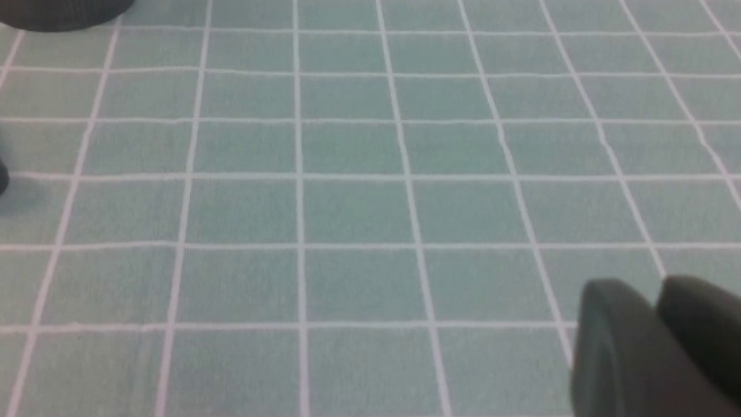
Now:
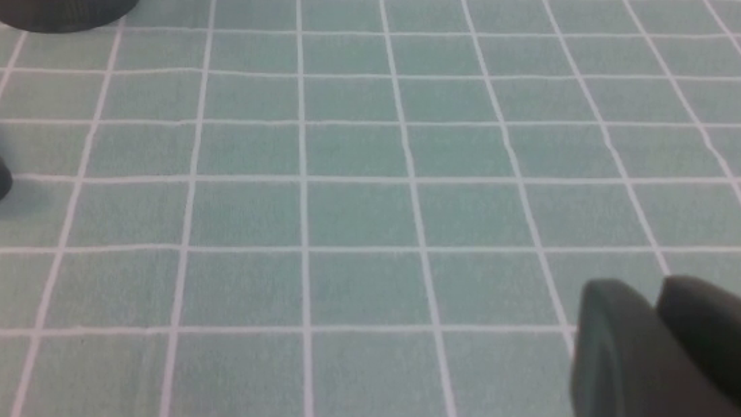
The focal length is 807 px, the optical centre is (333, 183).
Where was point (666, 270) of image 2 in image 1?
[660, 266]
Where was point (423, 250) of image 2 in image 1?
[419, 247]
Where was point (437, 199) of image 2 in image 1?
[432, 196]
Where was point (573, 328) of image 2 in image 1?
[568, 325]
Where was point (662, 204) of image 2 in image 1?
[656, 201]
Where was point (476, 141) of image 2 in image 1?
[471, 138]
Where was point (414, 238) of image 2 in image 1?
[410, 235]
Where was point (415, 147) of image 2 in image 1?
[411, 145]
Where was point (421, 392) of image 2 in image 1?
[416, 387]
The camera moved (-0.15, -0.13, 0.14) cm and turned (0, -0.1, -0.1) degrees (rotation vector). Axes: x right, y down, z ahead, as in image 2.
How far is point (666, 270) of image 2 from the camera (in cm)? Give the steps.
Match in image 1: (660, 266)
Lens distortion: small
Corrected for the turn = (660, 266) rotated by (0, 0.1, 0.1) degrees = (661, 267)
Disparity in x = 661 − 666 = -5 px, too small to triangulate
Depth ≈ 35.8 cm
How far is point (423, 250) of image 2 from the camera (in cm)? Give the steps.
Match in image 1: (419, 247)
Lens distortion: small
Corrected for the turn = (419, 247) rotated by (0, 0.1, 0.1) degrees = (420, 247)
Disparity in x = 420 − 423 = -3 px, too small to triangulate
Depth ≈ 34.9 cm
